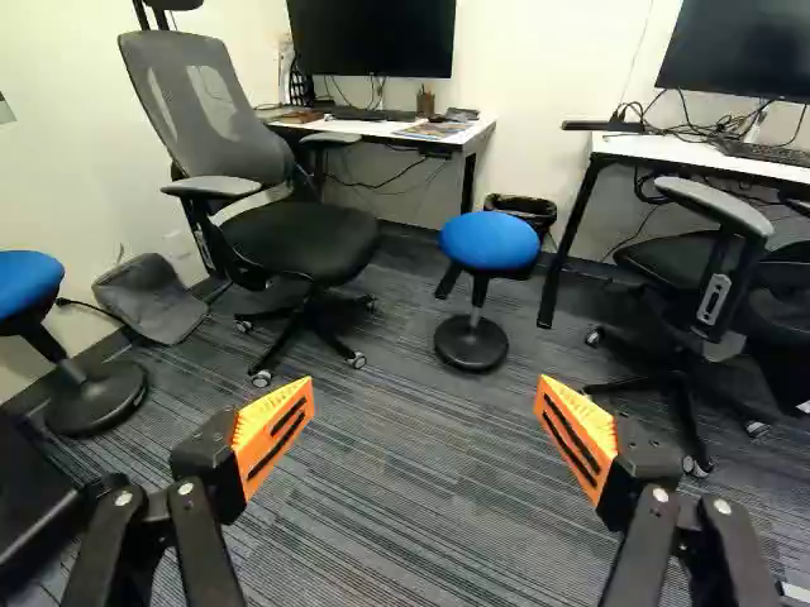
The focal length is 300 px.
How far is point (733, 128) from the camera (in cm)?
114.0
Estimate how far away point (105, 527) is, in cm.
8.9
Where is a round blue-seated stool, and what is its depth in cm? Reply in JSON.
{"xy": [490, 245], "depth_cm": 90.6}
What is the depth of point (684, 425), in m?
1.024
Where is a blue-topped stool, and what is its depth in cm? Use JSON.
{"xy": [99, 397], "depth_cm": 104.2}
